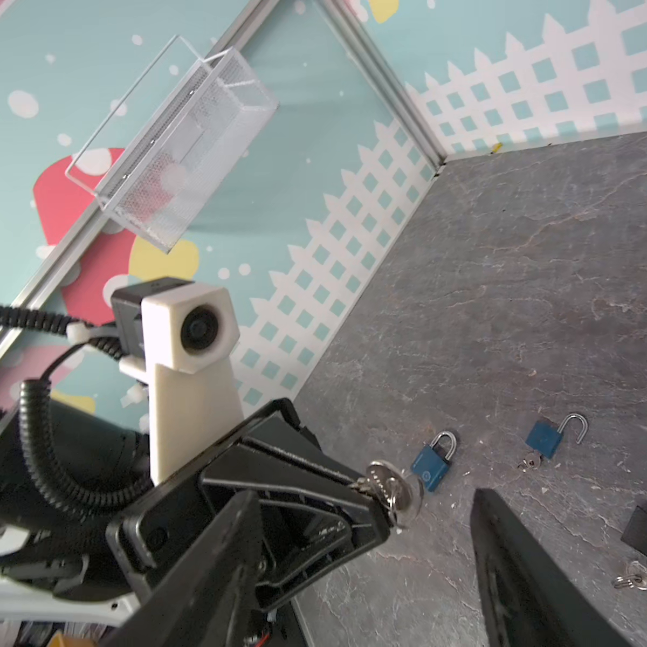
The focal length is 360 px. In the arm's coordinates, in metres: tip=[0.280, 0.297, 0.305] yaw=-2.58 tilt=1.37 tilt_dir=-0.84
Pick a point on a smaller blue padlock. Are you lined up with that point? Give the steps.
Smaller blue padlock: pixel (431, 466)
Going straight down, the gripper lands: below the image
Gap right in the image ≈ -0.132 m
Gap up in the image ≈ 0.159 m
Image right, in the arm's axes = (cos(yaw), sin(yaw)) = (cos(-2.58), sin(-2.58)) = (-0.846, -0.533)
Image up, in the arm's axes = (-sin(yaw), cos(yaw)) = (0.533, -0.846)
Move = gap right × image right + gap up × image up = -0.132 × (-0.846, -0.533) + 0.159 × (0.533, -0.846) = (0.196, -0.064) m
Goal = tip + move = (0.280, 0.297) + (0.196, -0.064) = (0.476, 0.233) m
Length of the move = √(0.196² + (-0.064)²) = 0.206 m
Lined up (within 0.02 m)? 0.206 ≥ 0.02, so no
